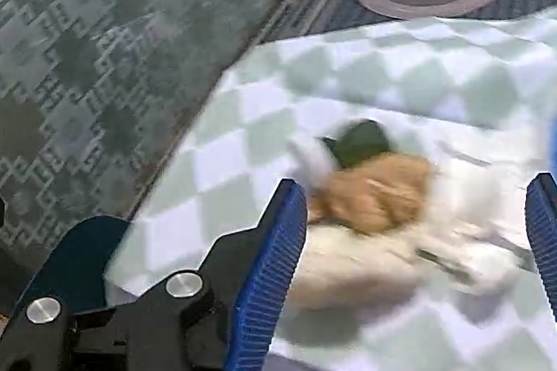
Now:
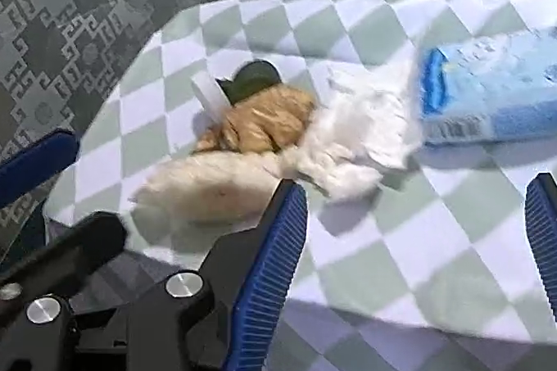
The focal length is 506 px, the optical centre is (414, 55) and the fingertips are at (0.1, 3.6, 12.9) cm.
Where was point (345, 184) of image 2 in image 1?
[483, 269]
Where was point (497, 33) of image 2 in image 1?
out of view
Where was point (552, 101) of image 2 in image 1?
out of view
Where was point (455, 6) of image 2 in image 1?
out of view
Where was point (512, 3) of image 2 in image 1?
out of view
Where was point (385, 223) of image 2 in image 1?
[523, 310]
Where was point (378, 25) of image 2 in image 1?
[491, 85]
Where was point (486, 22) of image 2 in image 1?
out of view
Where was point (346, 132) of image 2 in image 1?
[474, 208]
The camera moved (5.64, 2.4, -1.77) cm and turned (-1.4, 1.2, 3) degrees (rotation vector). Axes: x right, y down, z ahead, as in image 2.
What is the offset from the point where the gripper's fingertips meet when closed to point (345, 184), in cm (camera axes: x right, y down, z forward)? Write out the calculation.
Same point in image 1: (483, 269)
Lens distortion: noticeable, but triangulation still works here
Without the rotation = (483, 269) rotated by (1.4, -1.2, -3) degrees = (482, 250)
Disparity in x = 482 − 345 = 137 px
Pixels from centre = 482 − 414 = 68 px
Depth = (focal length × move right − pixels from centre × move ahead) / disparity = (506 × 5.64 − 68 × (-1.77)) / 137 = (2853.84 − (-120.36)) / 137 = 2974.2 / 137 = 21.7 cm
Right of the camera ≈ -3.1 cm
Down from the camera ≈ 5.7 cm
From the fingertips = (right, down, depth) − fingertips = (-3.1, 5.7, 21.7) − (0.1, 3.6, 12.9) = (-3.2, 2.1, 8.8) cm
Between the fingers? no
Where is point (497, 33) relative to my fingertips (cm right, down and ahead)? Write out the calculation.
Same point in image 1: out of view, so can't triangulate
Depth ≈ 26.7 cm
Right of the camera = (x − centre x) × depth / focal length = (497 − 414) × 26.7 / 506 = 4.4 cm
Down from the camera = (y − centre y) × depth / focal length = (33 − 55) × 26.7 / 506 = -1.2 cm
From the fingertips = (right, down, depth) − fingertips = (4.4, -1.2, 26.7) − (0.1, 3.6, 12.9) = (4.3, -4.8, 13.8) cm
Between the fingers? no
